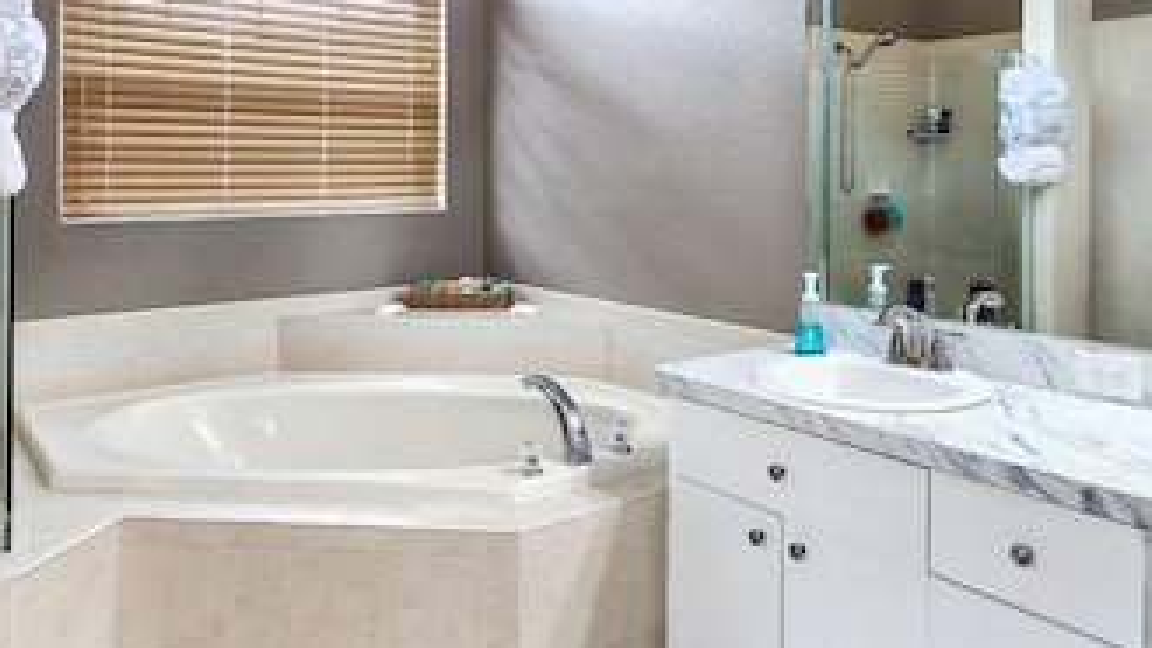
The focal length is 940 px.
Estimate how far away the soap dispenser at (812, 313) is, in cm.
225.6
